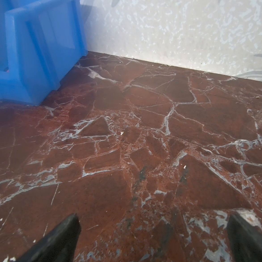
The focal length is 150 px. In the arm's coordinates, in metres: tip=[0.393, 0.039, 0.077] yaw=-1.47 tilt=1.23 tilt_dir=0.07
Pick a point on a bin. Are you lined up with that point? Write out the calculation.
Bin: pixel (19, 51)
Where the gripper would land, going straight down: (142, 243)
Gap right in the picture ≈ -0.171 m
Gap up in the picture ≈ 0.177 m
Picture right, in the arm's axes = (cos(yaw), sin(yaw)) = (cos(-1.47), sin(-1.47)) = (0.101, -0.995)
Picture up, in the arm's axes = (-sin(yaw), cos(yaw)) = (0.995, 0.101)
Move = gap right * picture right + gap up * picture up = -0.171 * (0.101, -0.995) + 0.177 * (0.995, 0.101) = (0.159, 0.188) m
Goal = tip + move = (0.393, 0.039) + (0.159, 0.188) = (0.552, 0.227) m
Distance to move = sqrt(0.159^2 + 0.188^2) = 0.246 m
Lined up (within 0.02 m)? 0.246 >= 0.02, so no
